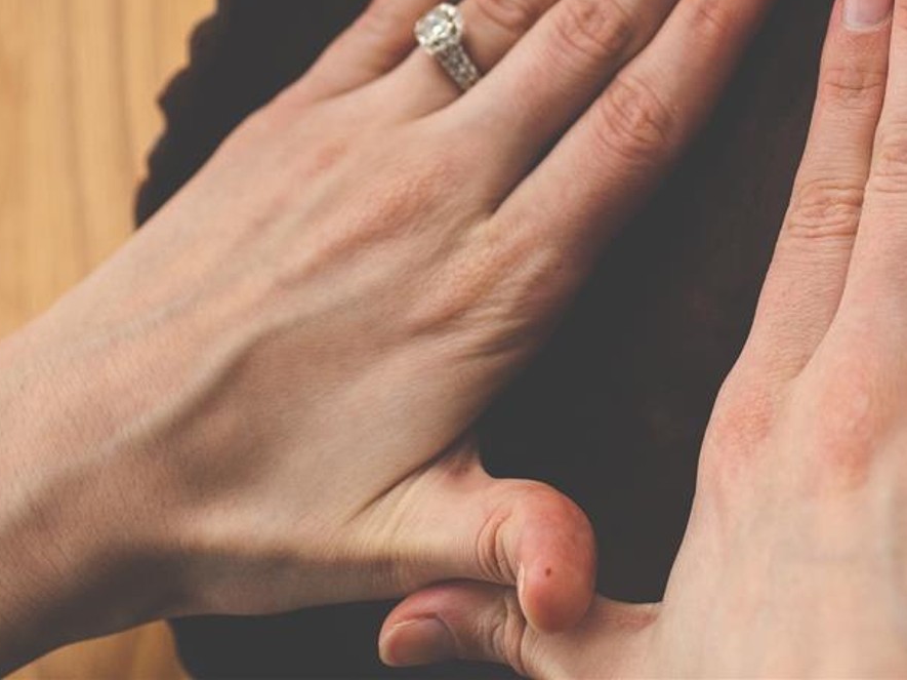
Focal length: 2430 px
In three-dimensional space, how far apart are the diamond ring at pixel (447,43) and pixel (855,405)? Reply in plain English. Close to 11.7 cm.
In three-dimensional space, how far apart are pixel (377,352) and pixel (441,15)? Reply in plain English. Close to 6.7 cm.
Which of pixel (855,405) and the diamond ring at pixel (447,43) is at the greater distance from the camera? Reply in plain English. That would be the diamond ring at pixel (447,43).
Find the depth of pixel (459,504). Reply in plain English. Its depth is about 39.9 cm.
